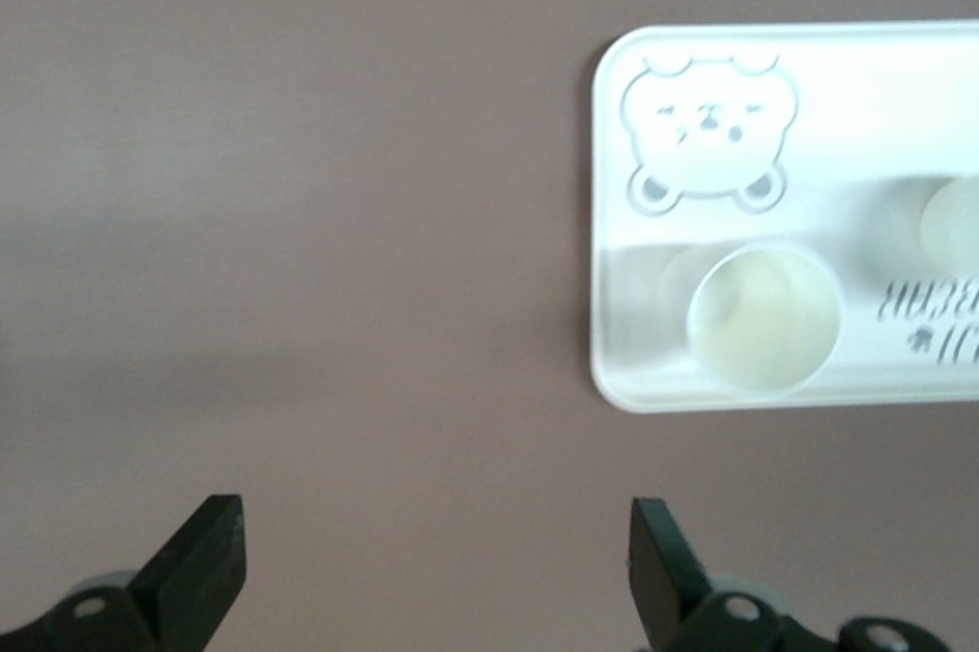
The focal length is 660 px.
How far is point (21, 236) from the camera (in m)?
0.382
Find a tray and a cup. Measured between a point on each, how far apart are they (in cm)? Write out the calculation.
Tray: pixel (851, 117), depth ≈ 38.0 cm
Cup: pixel (967, 219), depth ≈ 36.0 cm
Difference across the image ≈ 8.2 cm
Depth difference = 38.0 - 36.0 = 2.0 cm
Total distance = sqrt(difference across the image^2 + depth difference^2) = sqrt(8.2^2 + 2.0^2) = 8.4 cm
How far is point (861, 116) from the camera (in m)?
0.379
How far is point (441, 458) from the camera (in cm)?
41.2
